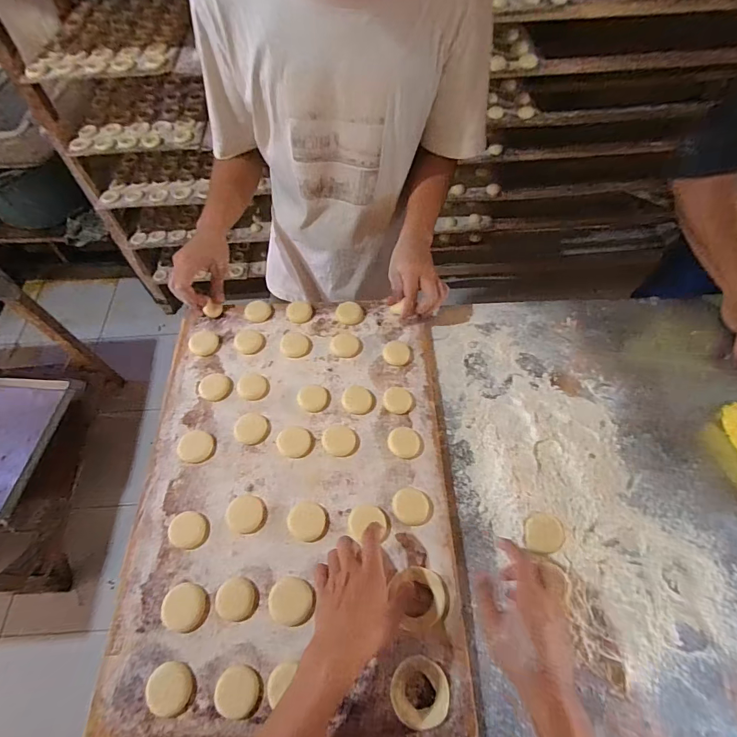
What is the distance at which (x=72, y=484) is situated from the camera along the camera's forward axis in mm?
1340

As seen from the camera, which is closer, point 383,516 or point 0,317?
point 383,516

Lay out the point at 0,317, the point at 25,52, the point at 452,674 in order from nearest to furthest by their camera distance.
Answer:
the point at 452,674, the point at 25,52, the point at 0,317

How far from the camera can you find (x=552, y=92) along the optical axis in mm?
1286

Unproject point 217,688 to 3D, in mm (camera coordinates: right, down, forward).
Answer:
(-170, 360, 416)

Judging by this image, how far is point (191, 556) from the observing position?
0.487m

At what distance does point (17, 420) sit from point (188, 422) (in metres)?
1.244

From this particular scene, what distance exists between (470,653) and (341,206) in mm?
716

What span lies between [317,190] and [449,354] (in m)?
0.379

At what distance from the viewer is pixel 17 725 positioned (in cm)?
116.1

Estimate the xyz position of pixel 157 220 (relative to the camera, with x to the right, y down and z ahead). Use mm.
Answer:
(-908, -628, 1648)

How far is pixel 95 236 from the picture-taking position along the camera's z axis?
1550 millimetres

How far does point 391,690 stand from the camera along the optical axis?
41.6cm

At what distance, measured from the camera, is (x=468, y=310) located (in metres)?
0.736

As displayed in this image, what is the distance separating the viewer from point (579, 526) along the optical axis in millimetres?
532

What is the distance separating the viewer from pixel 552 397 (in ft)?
2.099

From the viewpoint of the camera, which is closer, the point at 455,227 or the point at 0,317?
the point at 455,227

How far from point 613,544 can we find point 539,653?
0.237m

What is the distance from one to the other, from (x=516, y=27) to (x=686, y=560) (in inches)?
54.53

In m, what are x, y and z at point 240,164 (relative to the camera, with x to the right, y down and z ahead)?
(-0.241, -0.377, 0.728)

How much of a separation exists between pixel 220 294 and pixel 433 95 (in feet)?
1.572

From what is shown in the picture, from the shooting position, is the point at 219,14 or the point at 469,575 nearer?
the point at 469,575

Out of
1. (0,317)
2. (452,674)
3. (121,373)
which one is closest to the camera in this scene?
(452,674)
